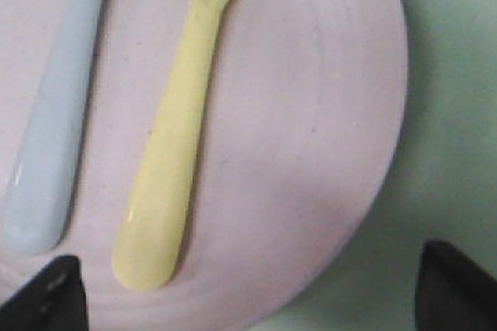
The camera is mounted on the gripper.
what's the forward distance to the fork from the fingertips along the tool axis
Use cm.
Around 13.5 centimetres
What direction, left or right, puts the gripper in line with the plate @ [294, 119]?
Right
What's the z-distance of the plate from the camera in cm?
Around 25.0 centimetres
aligned with the fork within 1 centimetre? (yes/no)
No
